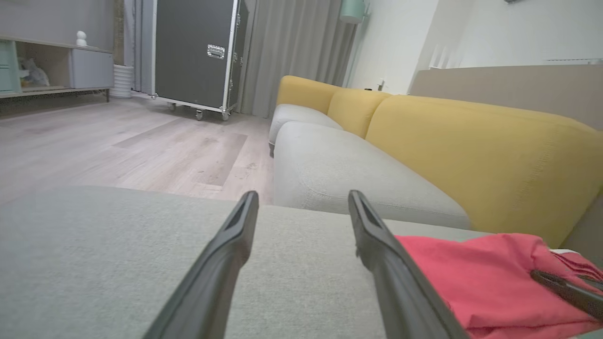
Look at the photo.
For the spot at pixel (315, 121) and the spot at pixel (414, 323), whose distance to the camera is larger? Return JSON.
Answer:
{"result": "spot at pixel (315, 121)"}
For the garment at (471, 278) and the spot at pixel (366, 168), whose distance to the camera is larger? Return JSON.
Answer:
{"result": "spot at pixel (366, 168)"}
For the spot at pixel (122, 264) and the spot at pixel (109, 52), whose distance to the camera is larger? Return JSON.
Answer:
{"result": "spot at pixel (109, 52)"}
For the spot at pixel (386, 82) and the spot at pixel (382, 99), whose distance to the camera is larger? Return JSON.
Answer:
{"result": "spot at pixel (386, 82)"}
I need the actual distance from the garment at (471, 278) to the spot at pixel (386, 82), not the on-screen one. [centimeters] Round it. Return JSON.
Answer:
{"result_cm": 221}
